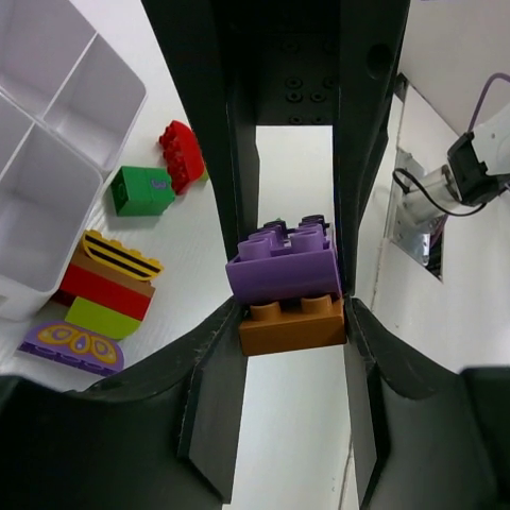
To get to the lime brick near (x=108, y=317), does the red studded brick near (x=183, y=154) need to travel up or down in the frame?
A. up
B. down
B
Given a 30 millimeters finger opening, is the lime brick near (x=108, y=317) too wide?
A. Yes
B. No
B
So if the red studded brick near (x=183, y=154) were to go to where the green brick near (x=140, y=191) is, what's that move in the camera's left/right, up/down and forward/back?
A. right by 22 millimeters; up by 41 millimeters; back by 42 millimeters
B. right by 22 millimeters; down by 41 millimeters; back by 42 millimeters
C. left by 22 millimeters; down by 41 millimeters; back by 42 millimeters
D. left by 22 millimeters; up by 41 millimeters; back by 42 millimeters
C
